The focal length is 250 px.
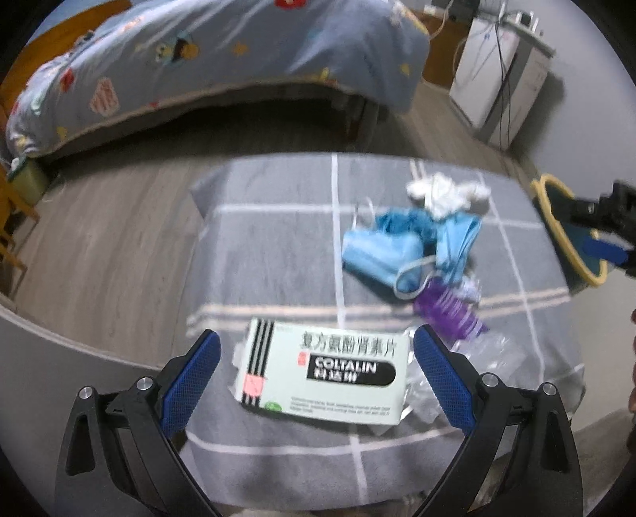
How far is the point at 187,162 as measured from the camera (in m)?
0.633

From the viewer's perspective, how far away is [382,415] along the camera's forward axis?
0.148 m

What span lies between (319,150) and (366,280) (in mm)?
554

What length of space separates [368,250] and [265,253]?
0.336 feet

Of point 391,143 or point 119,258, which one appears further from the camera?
point 391,143

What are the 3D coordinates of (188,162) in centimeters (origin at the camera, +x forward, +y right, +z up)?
(63.3, -40.3, 30.8)

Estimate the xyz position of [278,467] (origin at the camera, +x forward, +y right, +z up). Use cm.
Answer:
(14.9, -3.3, -17.1)

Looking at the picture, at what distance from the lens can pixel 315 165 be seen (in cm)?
30.8

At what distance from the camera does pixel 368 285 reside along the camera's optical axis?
0.236 metres

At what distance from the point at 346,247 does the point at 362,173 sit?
0.129m

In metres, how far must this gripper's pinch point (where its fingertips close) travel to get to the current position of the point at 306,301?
0.095

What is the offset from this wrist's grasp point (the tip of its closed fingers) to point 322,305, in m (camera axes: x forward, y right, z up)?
(0.094, 0.004, -0.005)

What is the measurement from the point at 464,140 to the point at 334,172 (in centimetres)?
87.8

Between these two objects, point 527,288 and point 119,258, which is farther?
point 119,258

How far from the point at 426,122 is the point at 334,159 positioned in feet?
2.628

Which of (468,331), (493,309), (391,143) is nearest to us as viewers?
(468,331)

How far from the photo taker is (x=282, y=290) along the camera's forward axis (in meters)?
0.228

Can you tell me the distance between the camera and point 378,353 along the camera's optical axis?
0.170 metres

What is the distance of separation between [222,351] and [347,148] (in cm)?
65.5

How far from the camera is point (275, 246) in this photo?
0.249 meters

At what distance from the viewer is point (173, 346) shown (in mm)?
398

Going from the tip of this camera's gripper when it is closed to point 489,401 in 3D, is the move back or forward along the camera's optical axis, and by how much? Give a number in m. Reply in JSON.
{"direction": "back", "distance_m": 0.077}

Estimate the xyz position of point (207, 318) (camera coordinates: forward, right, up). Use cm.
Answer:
(20.6, -10.3, -5.1)

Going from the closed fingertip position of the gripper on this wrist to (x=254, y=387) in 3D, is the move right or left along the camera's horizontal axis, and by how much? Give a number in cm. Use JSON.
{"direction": "left", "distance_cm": 4.9}

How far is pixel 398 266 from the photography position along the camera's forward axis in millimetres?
211

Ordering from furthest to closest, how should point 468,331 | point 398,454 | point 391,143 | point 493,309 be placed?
point 391,143 > point 493,309 > point 468,331 > point 398,454
